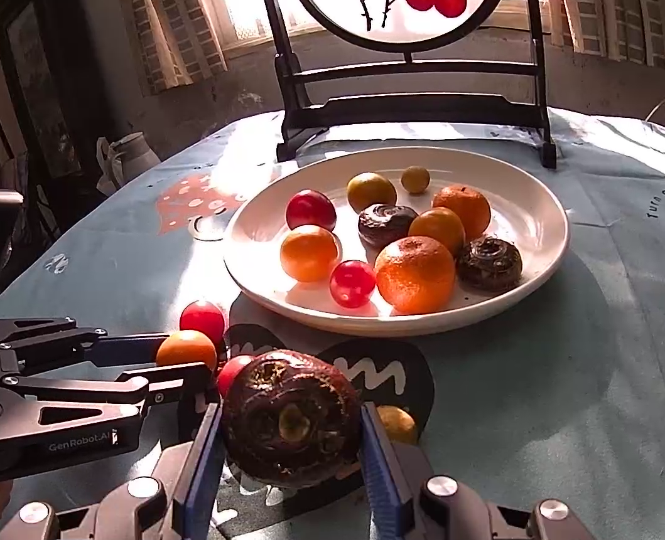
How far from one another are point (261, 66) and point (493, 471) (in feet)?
4.159

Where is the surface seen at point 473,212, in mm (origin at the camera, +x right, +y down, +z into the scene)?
(100, -43, 260)

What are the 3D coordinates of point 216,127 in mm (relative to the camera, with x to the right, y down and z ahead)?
(-365, -476, 1166)

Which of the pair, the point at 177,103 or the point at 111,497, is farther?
the point at 177,103

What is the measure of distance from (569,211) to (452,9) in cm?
27.7

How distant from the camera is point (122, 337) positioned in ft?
0.657

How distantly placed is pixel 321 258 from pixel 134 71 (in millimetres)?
1511

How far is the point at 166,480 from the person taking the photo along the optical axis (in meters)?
0.074

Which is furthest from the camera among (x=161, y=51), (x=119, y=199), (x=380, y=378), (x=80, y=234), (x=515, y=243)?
(x=161, y=51)

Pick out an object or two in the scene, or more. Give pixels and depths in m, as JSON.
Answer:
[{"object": "dark brown round fruit", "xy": [291, 425], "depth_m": 0.102}]

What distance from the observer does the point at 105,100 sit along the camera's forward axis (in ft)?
4.375

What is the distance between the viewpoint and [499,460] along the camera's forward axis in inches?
5.72

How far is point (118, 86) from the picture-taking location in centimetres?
131.7

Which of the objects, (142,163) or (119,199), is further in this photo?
(142,163)

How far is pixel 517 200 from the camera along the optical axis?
0.295 metres

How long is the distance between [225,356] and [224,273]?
9.2 centimetres

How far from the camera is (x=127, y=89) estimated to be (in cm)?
131.8

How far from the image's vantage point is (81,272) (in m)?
0.355
